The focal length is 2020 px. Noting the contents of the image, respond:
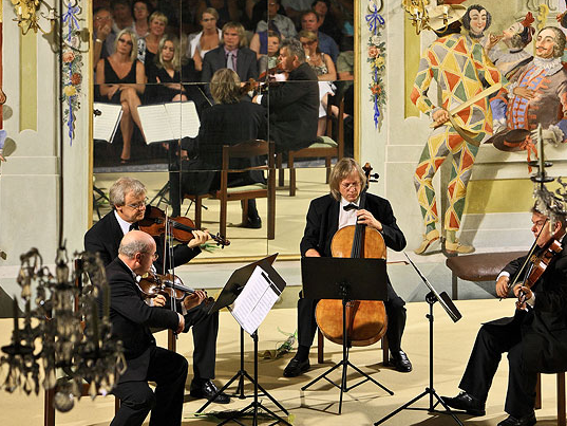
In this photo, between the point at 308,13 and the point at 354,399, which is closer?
the point at 354,399

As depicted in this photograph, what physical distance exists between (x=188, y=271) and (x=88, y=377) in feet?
31.3

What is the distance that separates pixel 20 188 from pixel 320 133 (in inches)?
101

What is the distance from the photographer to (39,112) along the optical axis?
16021 millimetres

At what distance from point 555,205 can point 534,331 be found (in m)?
1.96

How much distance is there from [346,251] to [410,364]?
1.30 meters

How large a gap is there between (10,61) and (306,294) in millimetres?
5392

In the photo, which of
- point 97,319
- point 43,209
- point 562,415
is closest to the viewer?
point 97,319

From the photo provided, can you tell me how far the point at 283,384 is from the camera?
12.5 metres

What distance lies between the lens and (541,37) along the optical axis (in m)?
16.9

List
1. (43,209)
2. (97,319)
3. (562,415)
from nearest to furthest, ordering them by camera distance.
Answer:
1. (97,319)
2. (562,415)
3. (43,209)

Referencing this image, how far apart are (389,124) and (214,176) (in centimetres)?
152

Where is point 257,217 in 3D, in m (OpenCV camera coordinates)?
(-0.22, 0.04, 16.85)

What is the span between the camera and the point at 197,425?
11.0m

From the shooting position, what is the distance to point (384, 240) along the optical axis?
1237 centimetres

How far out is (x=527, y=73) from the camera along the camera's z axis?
16994 mm

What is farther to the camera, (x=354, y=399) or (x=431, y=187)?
(x=431, y=187)

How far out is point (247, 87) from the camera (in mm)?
16656

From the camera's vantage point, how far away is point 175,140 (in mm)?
16525

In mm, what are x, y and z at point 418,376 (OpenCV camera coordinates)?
(845, 1024, 12667)

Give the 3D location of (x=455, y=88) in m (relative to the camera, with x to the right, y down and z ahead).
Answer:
(1.43, -1.03, 16.83)

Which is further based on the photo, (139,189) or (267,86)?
(267,86)

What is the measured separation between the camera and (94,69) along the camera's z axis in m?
16.2
